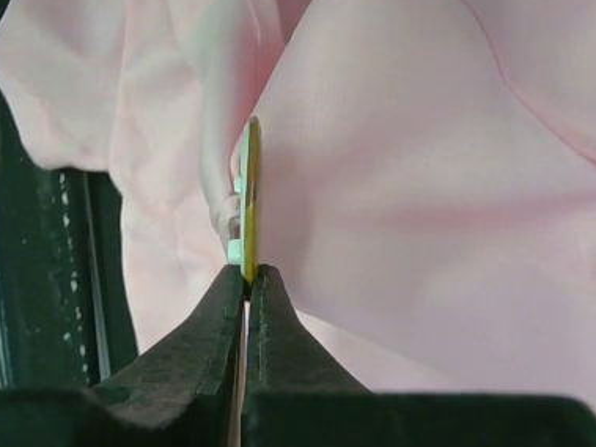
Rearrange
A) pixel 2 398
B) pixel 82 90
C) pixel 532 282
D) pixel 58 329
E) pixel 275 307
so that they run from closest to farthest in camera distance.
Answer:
1. pixel 2 398
2. pixel 275 307
3. pixel 532 282
4. pixel 82 90
5. pixel 58 329

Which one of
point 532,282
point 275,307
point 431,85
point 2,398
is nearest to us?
point 2,398

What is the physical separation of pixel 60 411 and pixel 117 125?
0.314 m

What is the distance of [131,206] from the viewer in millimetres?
327

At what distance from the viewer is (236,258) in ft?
0.454

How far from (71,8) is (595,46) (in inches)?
10.17

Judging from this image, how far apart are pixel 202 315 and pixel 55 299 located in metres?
0.289

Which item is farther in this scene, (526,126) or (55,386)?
(55,386)

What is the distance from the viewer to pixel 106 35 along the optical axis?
32.5 cm

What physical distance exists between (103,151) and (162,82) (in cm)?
5.2

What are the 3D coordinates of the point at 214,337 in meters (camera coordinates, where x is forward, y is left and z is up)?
(0.098, 0.013, -0.018)

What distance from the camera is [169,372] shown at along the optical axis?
8.4 centimetres

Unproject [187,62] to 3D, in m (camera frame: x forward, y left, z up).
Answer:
(0.312, 0.056, 0.082)

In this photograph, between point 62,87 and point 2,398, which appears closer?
point 2,398

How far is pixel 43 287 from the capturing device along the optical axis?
368mm

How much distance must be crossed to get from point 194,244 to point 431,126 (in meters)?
0.155

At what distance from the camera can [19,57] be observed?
32.7cm

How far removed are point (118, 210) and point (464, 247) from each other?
0.670ft

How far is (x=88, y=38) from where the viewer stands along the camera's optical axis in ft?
1.070

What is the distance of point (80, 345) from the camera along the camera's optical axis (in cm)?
36.1

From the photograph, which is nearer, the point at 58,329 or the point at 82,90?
the point at 82,90

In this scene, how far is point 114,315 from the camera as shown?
356mm

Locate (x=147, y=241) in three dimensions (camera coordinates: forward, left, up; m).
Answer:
(0.327, 0.081, -0.010)
